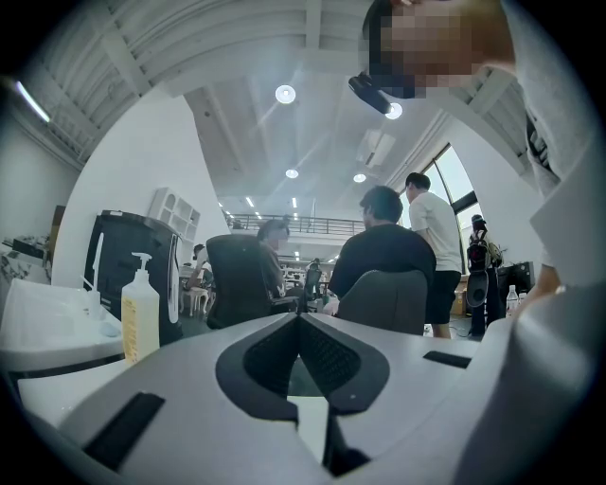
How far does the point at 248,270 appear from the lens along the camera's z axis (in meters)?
0.729

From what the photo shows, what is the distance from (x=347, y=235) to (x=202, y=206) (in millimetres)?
5441

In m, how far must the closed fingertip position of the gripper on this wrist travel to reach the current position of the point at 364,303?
0.513

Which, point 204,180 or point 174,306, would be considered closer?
point 174,306

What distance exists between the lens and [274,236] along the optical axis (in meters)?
1.073

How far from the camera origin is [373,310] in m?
0.499

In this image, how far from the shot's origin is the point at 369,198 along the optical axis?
2.346 feet

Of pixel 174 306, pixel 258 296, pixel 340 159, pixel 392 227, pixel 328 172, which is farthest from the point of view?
pixel 328 172

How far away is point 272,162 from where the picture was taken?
5.296 meters

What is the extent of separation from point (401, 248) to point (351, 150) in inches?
210.67

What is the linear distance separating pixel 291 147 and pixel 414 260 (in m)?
5.603

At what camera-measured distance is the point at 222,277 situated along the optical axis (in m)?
0.829

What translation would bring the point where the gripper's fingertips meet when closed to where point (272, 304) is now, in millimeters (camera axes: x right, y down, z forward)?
(-160, 275, 602)

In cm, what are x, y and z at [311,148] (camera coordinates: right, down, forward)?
(37.3, -346.7, 465.3)

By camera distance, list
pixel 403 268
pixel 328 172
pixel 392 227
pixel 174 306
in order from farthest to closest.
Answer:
pixel 328 172 > pixel 174 306 > pixel 392 227 > pixel 403 268

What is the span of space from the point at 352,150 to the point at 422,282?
5473 millimetres

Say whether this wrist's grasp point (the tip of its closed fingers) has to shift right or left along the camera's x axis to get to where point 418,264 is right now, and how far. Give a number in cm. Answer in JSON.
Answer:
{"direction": "right", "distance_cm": 48.8}

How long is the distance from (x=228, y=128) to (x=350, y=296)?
611.4 cm

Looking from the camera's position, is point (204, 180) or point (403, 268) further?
point (204, 180)

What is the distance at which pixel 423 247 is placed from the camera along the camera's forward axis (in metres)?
0.527

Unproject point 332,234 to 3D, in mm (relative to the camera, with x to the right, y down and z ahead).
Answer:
(1399, -361, 6136)

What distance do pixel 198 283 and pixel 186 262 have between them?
469 millimetres

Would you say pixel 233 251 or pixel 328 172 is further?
pixel 328 172

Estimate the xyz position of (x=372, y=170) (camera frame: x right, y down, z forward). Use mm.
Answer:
(2836, -2880, 4930)

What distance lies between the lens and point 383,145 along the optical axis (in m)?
3.770

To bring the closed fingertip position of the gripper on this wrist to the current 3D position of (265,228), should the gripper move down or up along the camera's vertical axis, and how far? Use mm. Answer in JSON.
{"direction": "up", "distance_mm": 161}

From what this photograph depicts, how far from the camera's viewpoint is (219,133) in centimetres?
400.7
